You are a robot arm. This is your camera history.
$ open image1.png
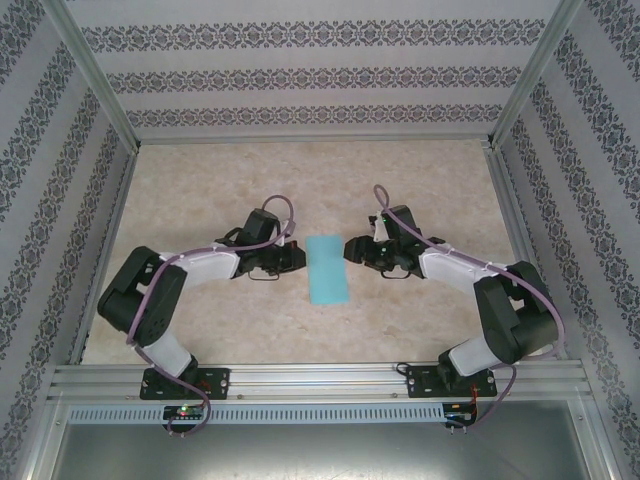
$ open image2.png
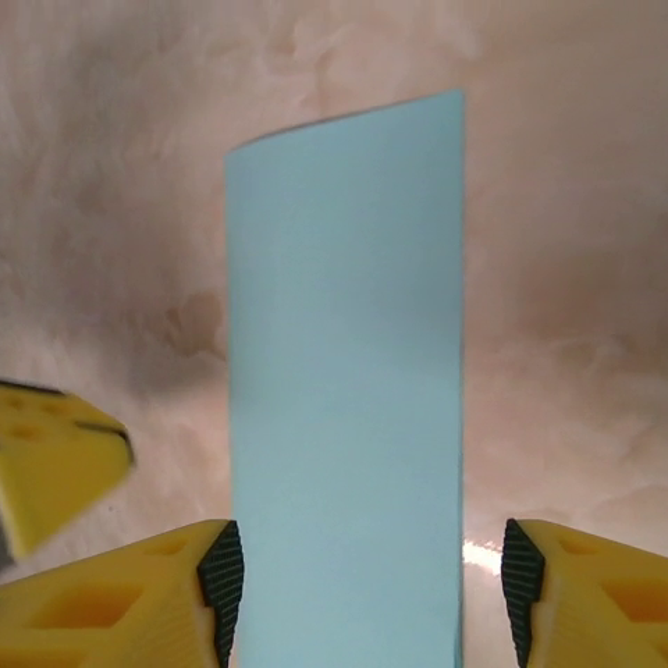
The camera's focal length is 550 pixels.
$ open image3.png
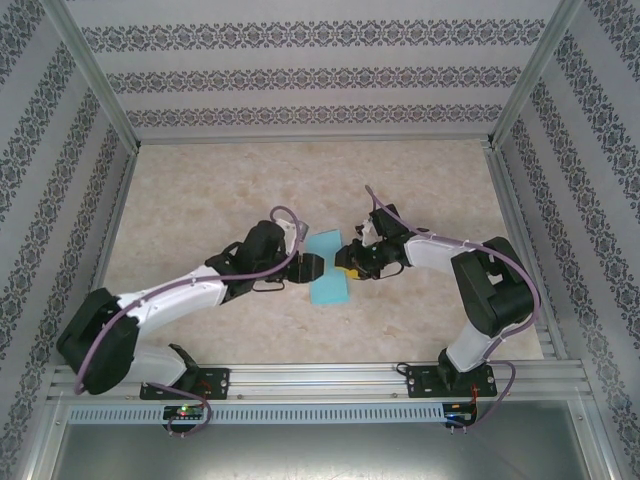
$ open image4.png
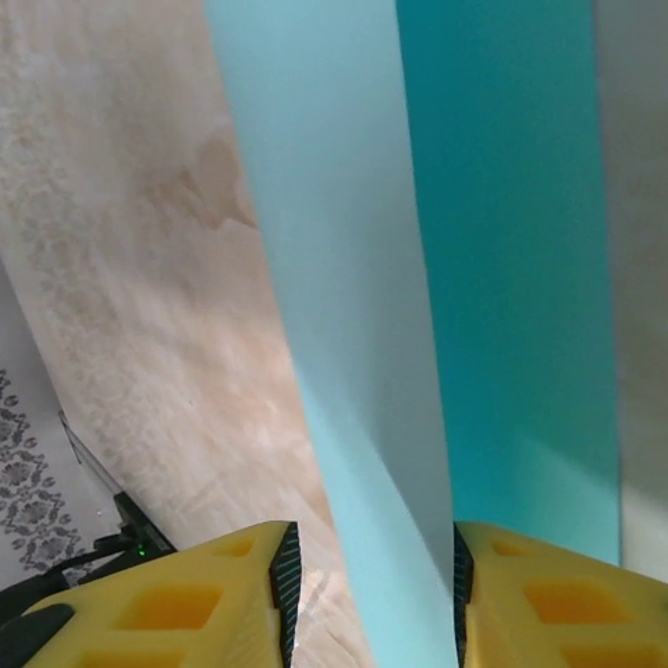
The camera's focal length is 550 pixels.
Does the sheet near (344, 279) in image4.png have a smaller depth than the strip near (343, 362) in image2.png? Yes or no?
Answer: yes
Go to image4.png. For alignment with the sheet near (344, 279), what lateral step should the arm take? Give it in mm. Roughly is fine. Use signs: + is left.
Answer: 7
